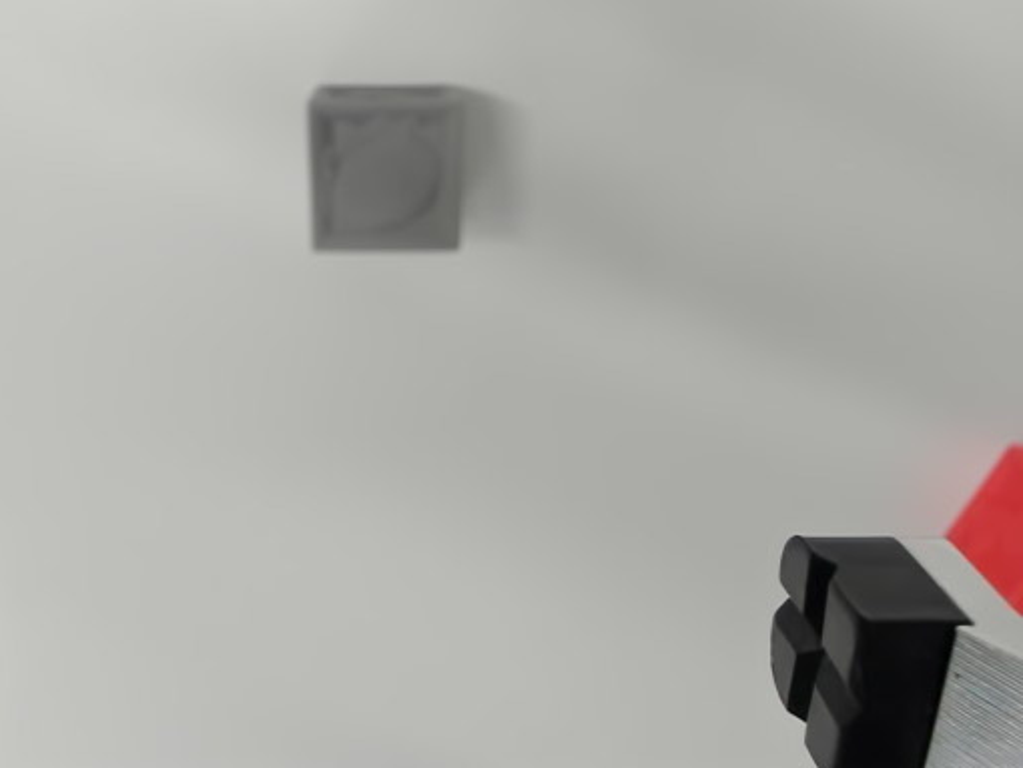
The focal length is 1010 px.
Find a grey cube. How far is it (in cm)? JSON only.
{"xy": [384, 141], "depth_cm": 35.7}
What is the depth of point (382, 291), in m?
0.42
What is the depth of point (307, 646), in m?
0.47
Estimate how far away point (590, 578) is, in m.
0.46
